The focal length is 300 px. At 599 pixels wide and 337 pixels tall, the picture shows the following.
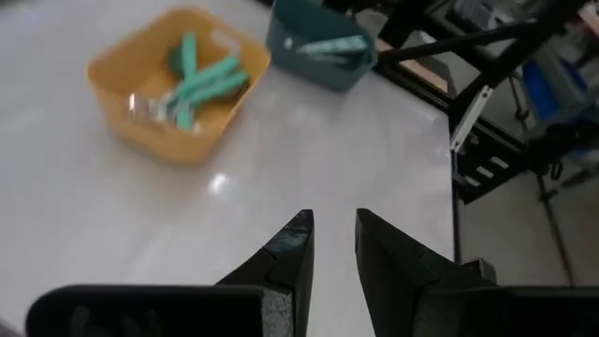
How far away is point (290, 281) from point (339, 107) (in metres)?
0.525

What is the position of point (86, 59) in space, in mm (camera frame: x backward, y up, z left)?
(-396, 148, 285)

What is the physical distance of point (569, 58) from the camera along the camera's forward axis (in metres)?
2.792

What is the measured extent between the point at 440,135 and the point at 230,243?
0.514 metres

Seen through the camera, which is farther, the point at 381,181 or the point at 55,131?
the point at 381,181

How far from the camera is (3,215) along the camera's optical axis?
26.7cm

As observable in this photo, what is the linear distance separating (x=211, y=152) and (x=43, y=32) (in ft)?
0.894

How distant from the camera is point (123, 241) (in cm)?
29.4

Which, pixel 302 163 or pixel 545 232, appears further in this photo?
pixel 545 232

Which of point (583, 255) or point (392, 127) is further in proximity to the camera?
point (583, 255)

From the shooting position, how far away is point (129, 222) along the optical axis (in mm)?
306

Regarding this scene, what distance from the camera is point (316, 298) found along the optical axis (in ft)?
1.108

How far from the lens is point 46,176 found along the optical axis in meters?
0.299

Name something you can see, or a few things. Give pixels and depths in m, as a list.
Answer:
- orange bin [123, 103]: 0.289 m

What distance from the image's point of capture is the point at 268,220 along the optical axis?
0.370m

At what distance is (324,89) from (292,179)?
233mm

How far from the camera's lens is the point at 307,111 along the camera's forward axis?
1.691 feet

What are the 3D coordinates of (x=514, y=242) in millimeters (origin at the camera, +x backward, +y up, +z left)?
(-1923, -458, -1358)
